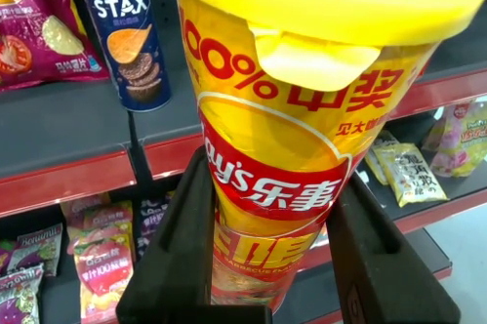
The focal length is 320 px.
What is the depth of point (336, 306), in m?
1.02
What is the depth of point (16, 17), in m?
0.39
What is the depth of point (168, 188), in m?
0.81
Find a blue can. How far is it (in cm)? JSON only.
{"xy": [119, 6], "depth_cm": 30.3}
